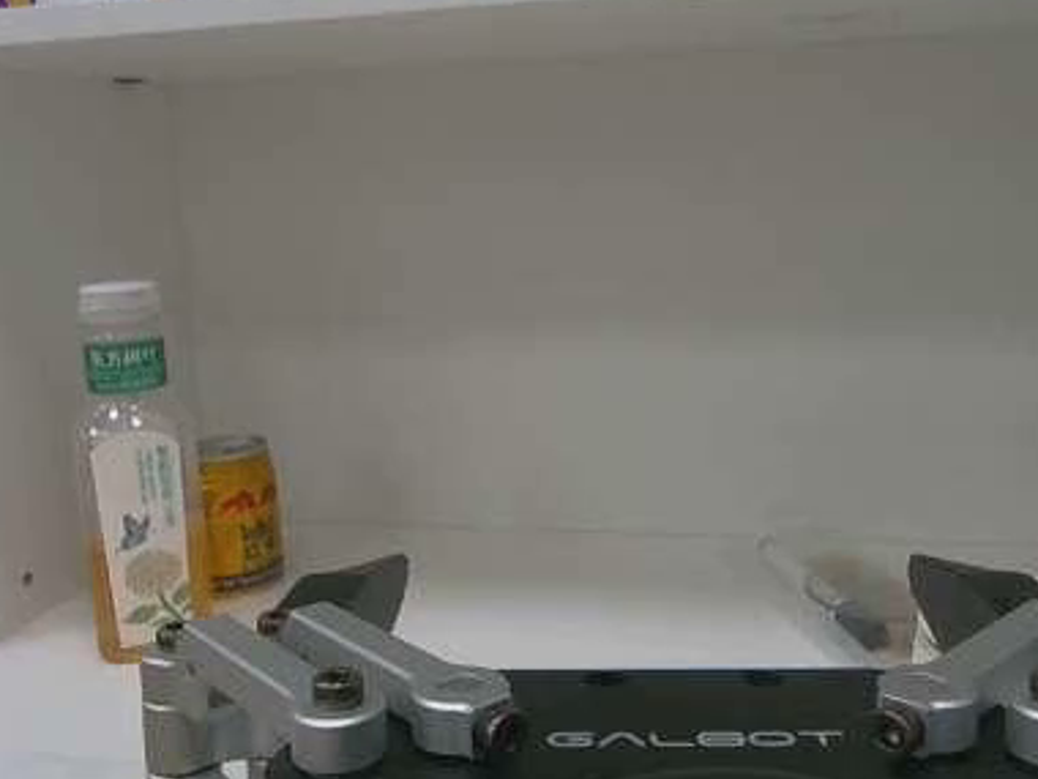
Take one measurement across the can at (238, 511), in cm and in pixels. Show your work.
Actual size ≈ 9.3 cm
Edges: (233, 438), (245, 588)
Size in pixels = √((245 − 233)² + (588 − 438)²) = 150 px
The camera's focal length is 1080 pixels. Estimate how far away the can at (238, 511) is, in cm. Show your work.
Depth = focal length × actual size / size in pixels = 1080 × 9.3 / 150 = 67.0 cm
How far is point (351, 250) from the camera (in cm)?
75.4
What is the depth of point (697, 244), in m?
0.701
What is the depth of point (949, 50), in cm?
65.1
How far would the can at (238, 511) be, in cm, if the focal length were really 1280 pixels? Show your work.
Depth = focal length × actual size / size in pixels = 1280 × 9.3 / 150 = 79.4 cm
